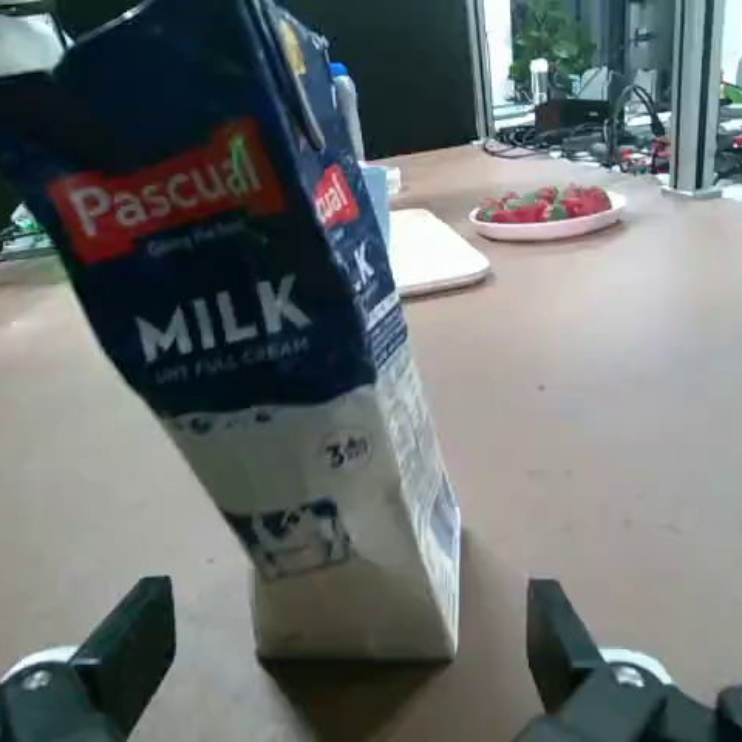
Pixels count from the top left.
Prompt: Am I, at my fingertips, closer than 16 centimetres to the milk carton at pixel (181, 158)? Answer yes or no.
Response: yes

